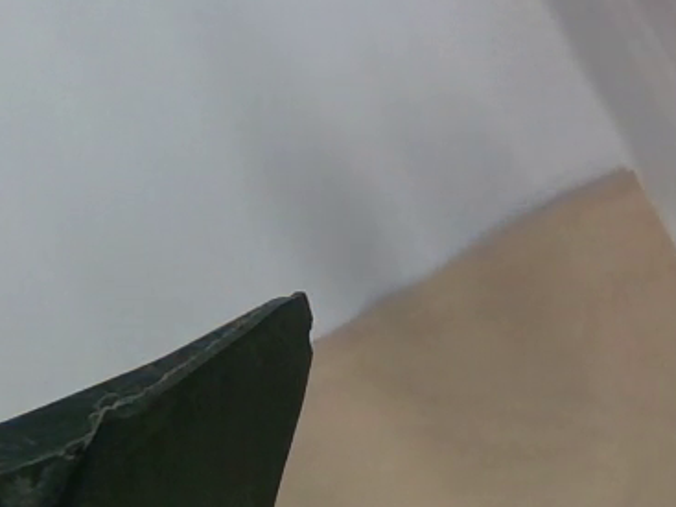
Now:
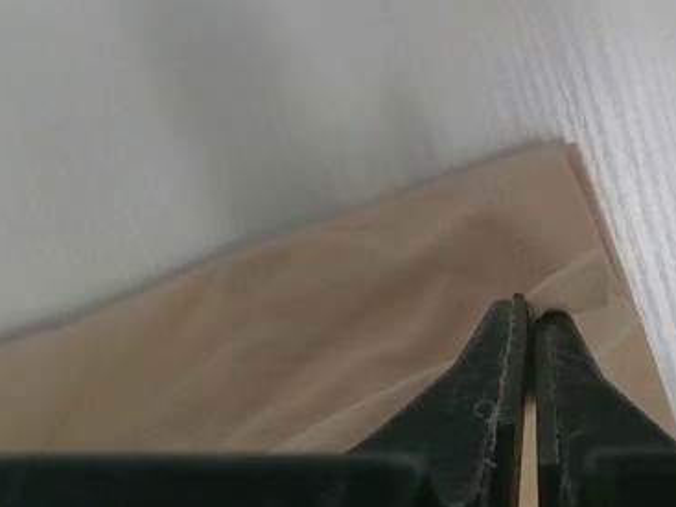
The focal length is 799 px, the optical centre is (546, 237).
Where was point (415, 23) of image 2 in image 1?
[671, 392]
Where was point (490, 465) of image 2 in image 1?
on the gripper
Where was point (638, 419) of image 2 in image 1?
on the gripper
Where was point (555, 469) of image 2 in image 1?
on the gripper
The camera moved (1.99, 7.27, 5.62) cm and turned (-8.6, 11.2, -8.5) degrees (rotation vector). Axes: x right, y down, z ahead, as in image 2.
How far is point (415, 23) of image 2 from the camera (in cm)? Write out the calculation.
Match in image 1: (671, 392)
Lens distortion: small
Corrected for the turn = (671, 392) rotated by (8.6, -11.2, 8.5) degrees = (498, 274)
Disparity in y = 274 − 23 = 251 px
Pixels from centre = 274 − 237 = 37 px
Depth = (focal length × move down − pixels from centre × move ahead) / disparity = (799 × 7.27 − 37 × 5.62) / 251 = (5808.73 − 207.94) / 251 = 5600.79 / 251 = 22.3 cm
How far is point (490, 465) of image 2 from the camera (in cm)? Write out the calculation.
Match in image 1: it moves with the camera, so can't triangulate
Depth ≈ 7.8 cm
